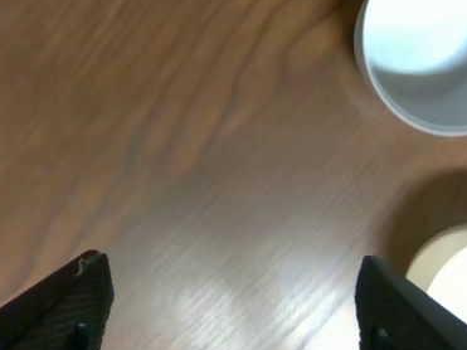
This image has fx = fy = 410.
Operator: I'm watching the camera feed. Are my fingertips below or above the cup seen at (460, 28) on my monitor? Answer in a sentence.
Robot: In the image, the fingertips are below the cup seen at (460, 28).
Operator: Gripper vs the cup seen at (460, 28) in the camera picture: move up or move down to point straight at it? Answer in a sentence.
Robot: As shown by the wrist cam, the gripper reaches the cup seen at (460, 28) in aim by moving up.
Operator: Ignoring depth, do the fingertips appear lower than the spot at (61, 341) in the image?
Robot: No.
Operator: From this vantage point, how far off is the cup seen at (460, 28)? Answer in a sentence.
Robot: Seen from the camera, the cup seen at (460, 28) lies at a depth of 28.0cm.
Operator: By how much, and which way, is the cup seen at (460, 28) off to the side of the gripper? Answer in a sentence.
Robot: The left-right offset of the cup seen at (460, 28) with respect to the end effector is 15.9cm right.
